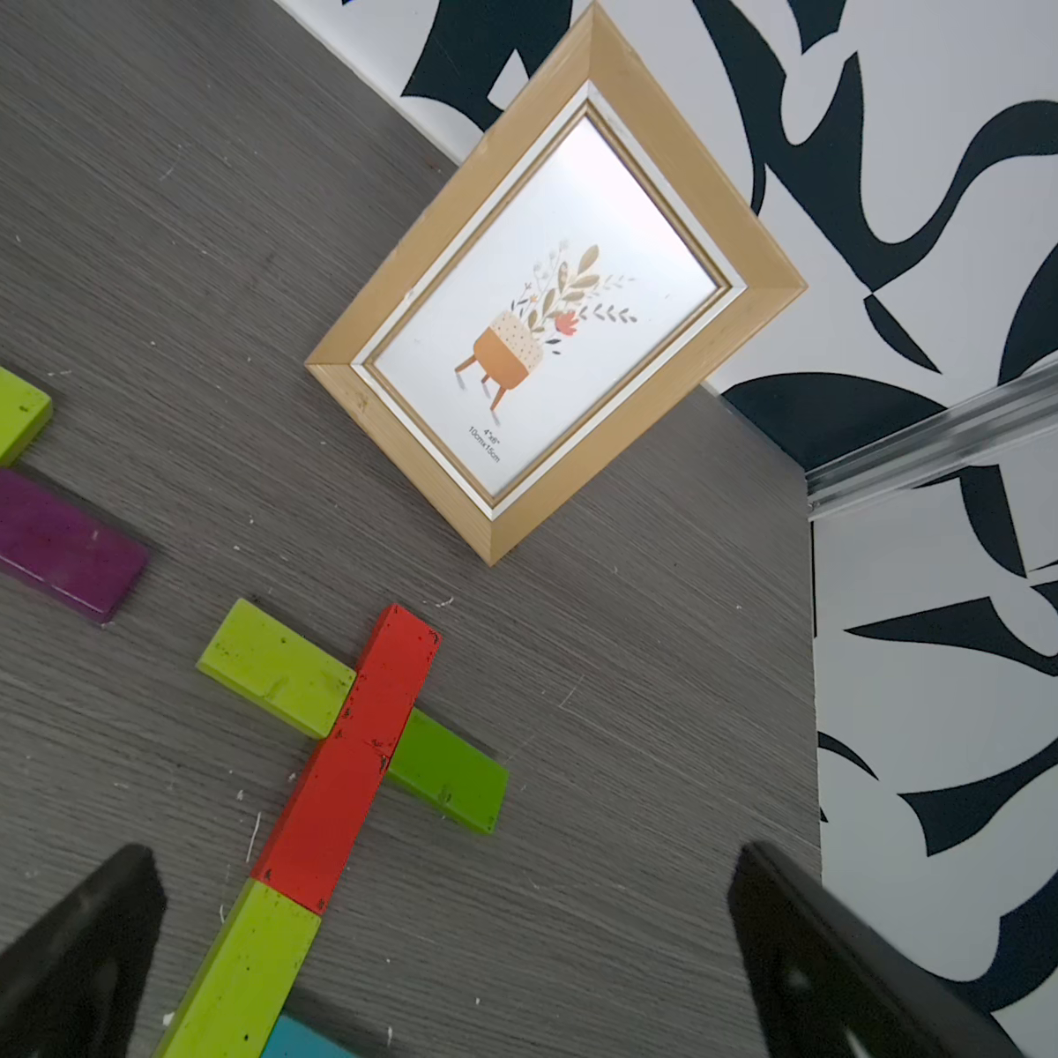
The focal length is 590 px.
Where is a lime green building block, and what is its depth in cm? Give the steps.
Position in the image: (233, 1001)
Edges: (202, 967), (281, 1006)
Size in pixels = √((281 - 202)² + (1006 - 967)²) = 88 px
Real size ≈ 3.1 cm
Distance = focal length · real size / size in pixels = 590 · 3.1 / 88 = 20.8 cm
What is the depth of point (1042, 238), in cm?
41.0
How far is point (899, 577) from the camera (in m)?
0.515
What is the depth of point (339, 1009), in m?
0.229
